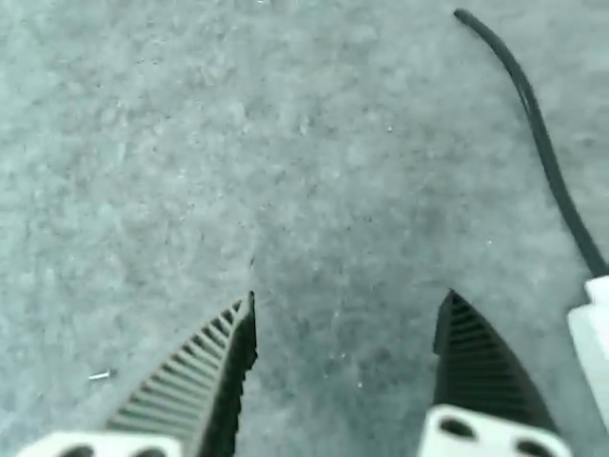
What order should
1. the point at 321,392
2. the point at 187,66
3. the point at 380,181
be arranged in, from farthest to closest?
the point at 187,66, the point at 380,181, the point at 321,392

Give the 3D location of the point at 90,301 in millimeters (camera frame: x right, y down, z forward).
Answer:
(-81, 28, 166)

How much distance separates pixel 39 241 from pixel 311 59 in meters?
0.14

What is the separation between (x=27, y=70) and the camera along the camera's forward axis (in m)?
0.21

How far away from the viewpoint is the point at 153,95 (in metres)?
0.19

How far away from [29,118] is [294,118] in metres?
0.12

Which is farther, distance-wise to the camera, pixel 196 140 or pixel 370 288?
pixel 196 140

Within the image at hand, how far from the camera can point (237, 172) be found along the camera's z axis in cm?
17.8

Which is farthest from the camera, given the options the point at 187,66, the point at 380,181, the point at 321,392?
the point at 187,66

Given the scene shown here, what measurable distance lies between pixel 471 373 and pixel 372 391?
68mm

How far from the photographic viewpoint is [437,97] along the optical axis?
180 millimetres

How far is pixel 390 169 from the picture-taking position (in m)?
0.17

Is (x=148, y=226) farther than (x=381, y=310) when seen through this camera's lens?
Yes

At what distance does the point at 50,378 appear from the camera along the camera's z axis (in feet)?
0.52

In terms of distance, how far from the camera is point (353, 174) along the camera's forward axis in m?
0.17

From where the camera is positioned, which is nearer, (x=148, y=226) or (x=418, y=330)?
(x=418, y=330)

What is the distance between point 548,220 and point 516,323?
41 mm

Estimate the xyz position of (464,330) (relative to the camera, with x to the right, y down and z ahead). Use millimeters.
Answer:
(36, 23, 97)

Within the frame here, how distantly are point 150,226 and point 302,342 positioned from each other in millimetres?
77

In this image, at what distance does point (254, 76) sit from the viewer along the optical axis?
0.19 m

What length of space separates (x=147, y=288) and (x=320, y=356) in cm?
7.1

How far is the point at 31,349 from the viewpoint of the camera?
162 mm

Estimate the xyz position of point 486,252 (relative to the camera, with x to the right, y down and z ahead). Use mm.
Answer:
(67, 8, 157)
